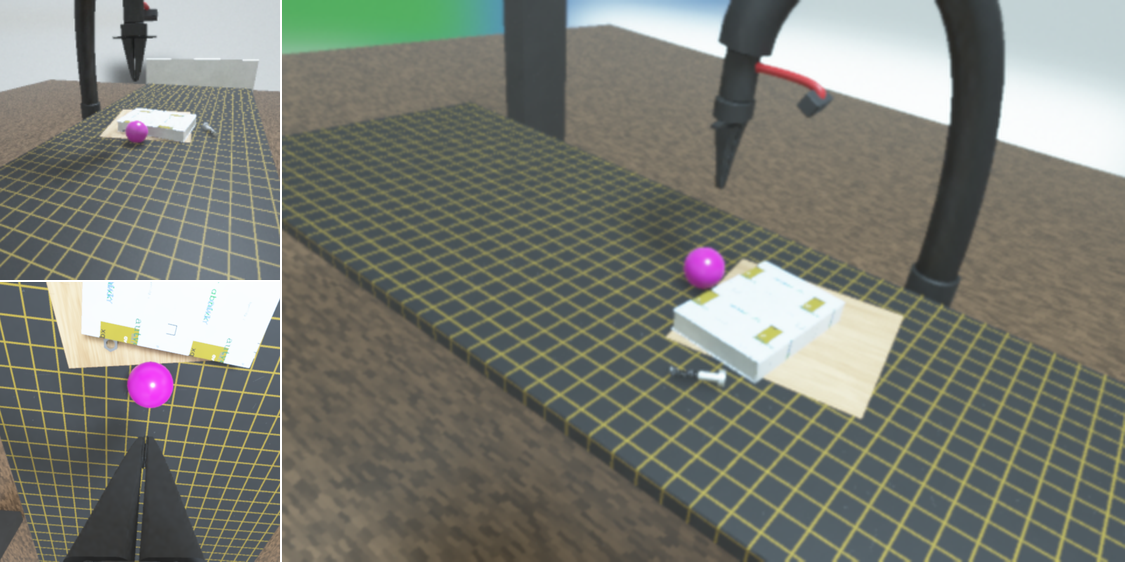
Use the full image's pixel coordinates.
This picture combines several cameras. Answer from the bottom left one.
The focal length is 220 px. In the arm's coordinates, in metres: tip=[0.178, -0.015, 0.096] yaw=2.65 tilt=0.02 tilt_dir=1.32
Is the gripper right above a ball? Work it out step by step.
Ball: pixel (150, 385)
Going straight down, the gripper lands at: (149, 390)
Gap right in the picture ≈ 0.001 m
Gap up in the picture ≈ 0.006 m
Picture right, in the arm's axes = (cos(yaw), sin(yaw)) = (cos(2.65), sin(2.65)) = (-0.882, 0.472)
Picture up, in the arm's axes = (-sin(yaw), cos(yaw)) = (-0.472, -0.882)
Move = gap right × picture right + gap up × picture up = 0.001 × (-0.882, 0.472) + 0.006 × (-0.472, -0.882) = (-0.004, -0.005) m
Target = tip + move = (0.178, -0.015) + (-0.004, -0.005) = (0.174, -0.020) m
Length of the move = √((-0.004)² + (-0.005)²) = 0.006 m
Lined up (within 0.02 m)? 0.006 < 0.02, so yes
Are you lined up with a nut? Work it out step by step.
Nut: pixel (110, 348)
Going straight down, the gripper lands at: (149, 390)
Gap right in the picture ≈ -0.058 m
Gap up in the picture ≈ 0.042 m
Picture right, in the arm's axes = (cos(yaw), sin(yaw)) = (cos(2.65), sin(2.65)) = (-0.882, 0.472)
Picture up, in the arm's axes = (-sin(yaw), cos(yaw)) = (-0.472, -0.882)
Move = gap right × picture right + gap up × picture up = -0.058 × (-0.882, 0.472) + 0.042 × (-0.472, -0.882) = (0.031, -0.064) m
Target = tip + move = (0.178, -0.015) + (0.031, -0.064) = (0.209, -0.079) m
Length of the move = √(0.031² + (-0.064)²) = 0.071 m
Lined up (within 0.02 m)? 0.071 ≥ 0.02, so no
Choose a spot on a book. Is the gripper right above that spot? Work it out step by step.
Book: pixel (183, 316)
Going straight down, the gripper lands at: (149, 390)
Gap right in the picture ≈ 0.043 m
Gap up in the picture ≈ 0.084 m
Picture right, in the arm's axes = (cos(yaw), sin(yaw)) = (cos(2.65), sin(2.65)) = (-0.882, 0.472)
Picture up, in the arm's axes = (-sin(yaw), cos(yaw)) = (-0.472, -0.882)
Move = gap right × picture right + gap up × picture up = 0.043 × (-0.882, 0.472) + 0.084 × (-0.472, -0.882) = (-0.078, -0.054) m
Target = tip + move = (0.178, -0.015) + (-0.078, -0.054) = (0.100, -0.069) m
Length of the move = √((-0.078)² + (-0.054)²) = 0.095 m
Lined up (within 0.02 m)? 0.095 ≥ 0.02, so no
